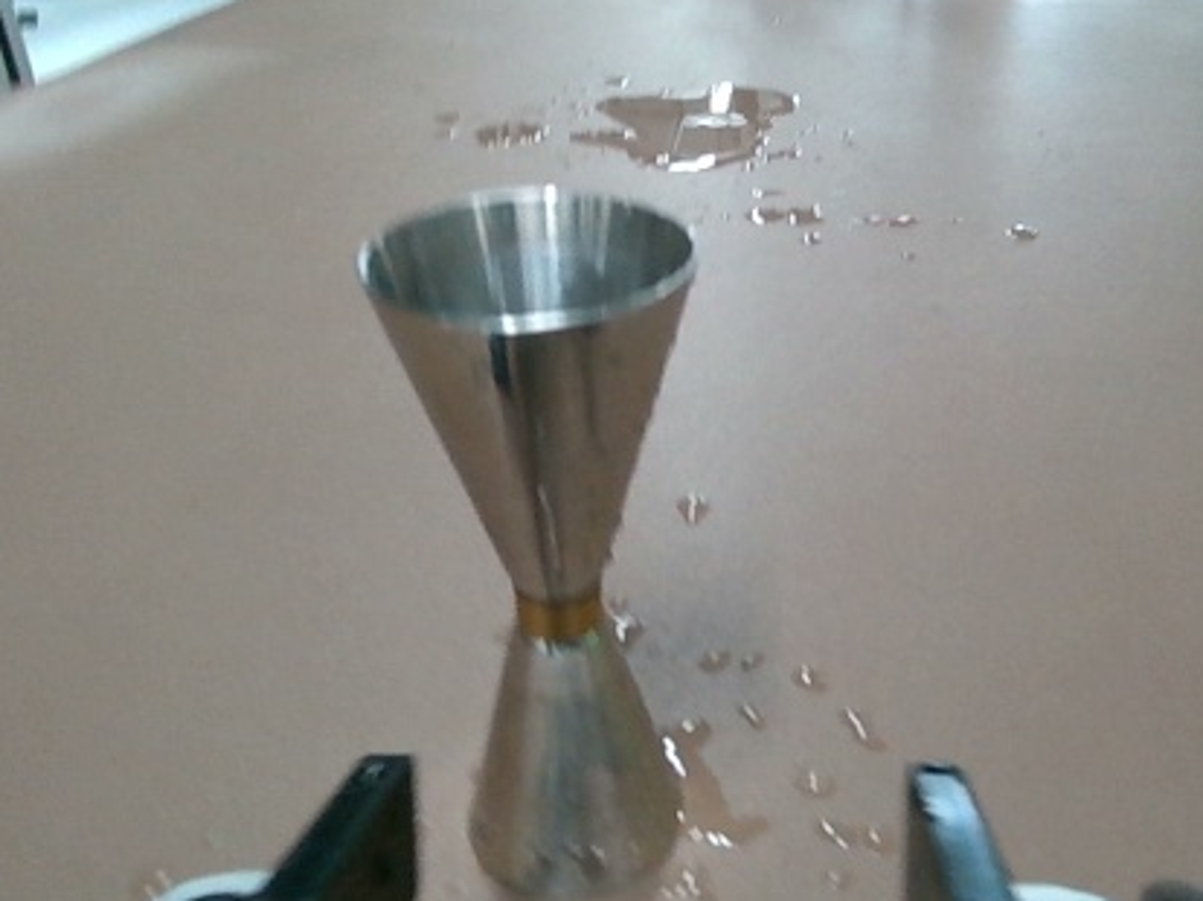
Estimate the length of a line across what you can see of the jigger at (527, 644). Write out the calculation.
Actual span ~ 12.6 cm
Opposite edges: (527, 187), (527, 896)
Apparent span = 896 - 187 = 709 px
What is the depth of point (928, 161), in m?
0.581
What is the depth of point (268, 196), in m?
0.525
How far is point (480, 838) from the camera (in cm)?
21.1
